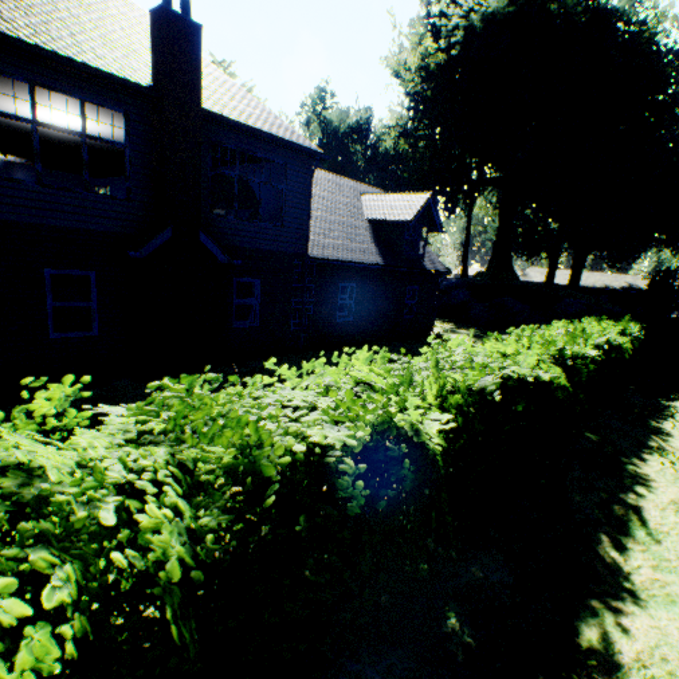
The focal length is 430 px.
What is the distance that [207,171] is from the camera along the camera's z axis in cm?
1280

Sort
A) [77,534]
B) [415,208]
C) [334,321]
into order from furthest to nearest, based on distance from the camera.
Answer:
[415,208] → [334,321] → [77,534]

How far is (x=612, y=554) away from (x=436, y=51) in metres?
49.3

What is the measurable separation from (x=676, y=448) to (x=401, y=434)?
9558mm

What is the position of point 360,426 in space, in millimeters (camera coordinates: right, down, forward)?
(176, 704, 3411)

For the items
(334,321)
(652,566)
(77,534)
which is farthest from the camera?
(334,321)

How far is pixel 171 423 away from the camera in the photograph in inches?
119

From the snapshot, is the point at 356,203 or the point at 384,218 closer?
the point at 384,218

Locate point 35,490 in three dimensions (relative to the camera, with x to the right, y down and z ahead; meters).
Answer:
(-1.38, 0.69, 1.99)

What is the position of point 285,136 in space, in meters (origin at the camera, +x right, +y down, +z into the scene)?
(-1.67, -6.43, 14.40)

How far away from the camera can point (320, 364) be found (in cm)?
496

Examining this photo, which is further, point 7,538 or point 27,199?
point 27,199

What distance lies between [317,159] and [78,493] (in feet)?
48.6

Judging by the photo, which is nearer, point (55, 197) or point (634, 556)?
point (634, 556)

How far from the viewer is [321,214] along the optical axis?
1900cm

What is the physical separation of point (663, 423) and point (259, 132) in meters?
14.3

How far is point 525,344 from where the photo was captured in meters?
7.63

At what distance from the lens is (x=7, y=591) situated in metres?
1.67

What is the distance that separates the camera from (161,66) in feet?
36.1

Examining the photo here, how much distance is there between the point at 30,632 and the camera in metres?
1.63

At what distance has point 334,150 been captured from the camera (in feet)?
210

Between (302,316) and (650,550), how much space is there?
41.5 feet

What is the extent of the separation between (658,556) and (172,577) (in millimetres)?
6929
